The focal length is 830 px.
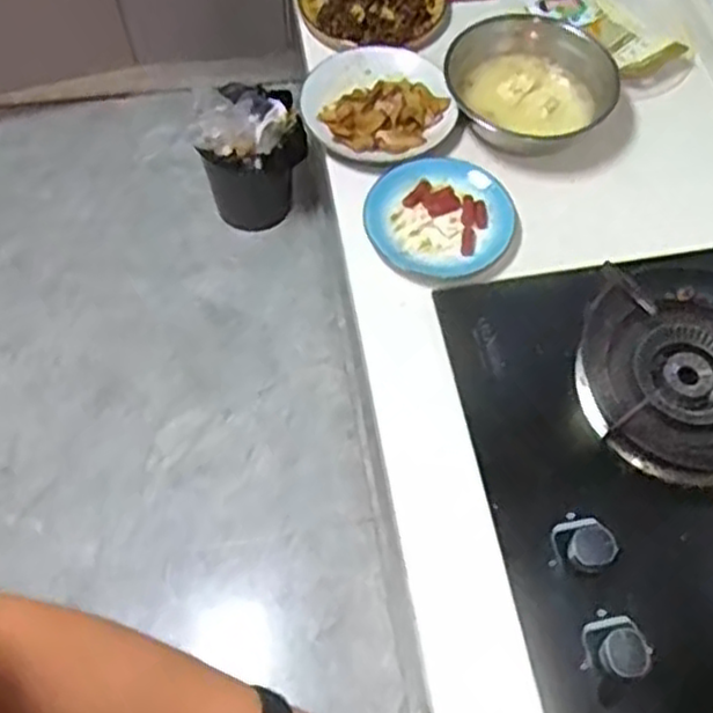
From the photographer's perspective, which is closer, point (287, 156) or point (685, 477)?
point (685, 477)

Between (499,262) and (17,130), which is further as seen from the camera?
(17,130)

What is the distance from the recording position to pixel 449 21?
1.18m

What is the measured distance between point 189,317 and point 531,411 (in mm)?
1217

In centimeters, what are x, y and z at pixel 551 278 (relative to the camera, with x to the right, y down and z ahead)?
(22.6, -9.1, 95.0)

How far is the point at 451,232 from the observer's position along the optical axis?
3.240 feet

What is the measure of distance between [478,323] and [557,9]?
56.1 centimetres

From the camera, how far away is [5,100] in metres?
2.31

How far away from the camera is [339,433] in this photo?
1.76 meters

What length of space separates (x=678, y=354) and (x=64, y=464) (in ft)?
4.35

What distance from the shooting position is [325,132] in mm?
1088

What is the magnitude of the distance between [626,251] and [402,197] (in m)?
0.28

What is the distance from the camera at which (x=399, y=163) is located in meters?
1.01

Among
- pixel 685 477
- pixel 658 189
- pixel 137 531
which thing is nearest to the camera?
pixel 685 477

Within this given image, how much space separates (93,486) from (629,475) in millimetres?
1251

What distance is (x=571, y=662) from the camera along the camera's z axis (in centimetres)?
75.4

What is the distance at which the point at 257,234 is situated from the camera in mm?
2007

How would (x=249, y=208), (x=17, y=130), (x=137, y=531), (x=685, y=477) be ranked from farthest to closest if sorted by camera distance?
(x=17, y=130) > (x=249, y=208) > (x=137, y=531) > (x=685, y=477)

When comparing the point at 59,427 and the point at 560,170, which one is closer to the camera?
the point at 560,170

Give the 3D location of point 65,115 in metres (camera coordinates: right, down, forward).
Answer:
(-0.768, -0.640, 2.244)

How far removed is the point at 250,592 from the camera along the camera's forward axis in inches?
64.64

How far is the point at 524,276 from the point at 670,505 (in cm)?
30.8

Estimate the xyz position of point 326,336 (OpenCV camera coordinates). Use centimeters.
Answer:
(-6.7, -4.7, 192.6)
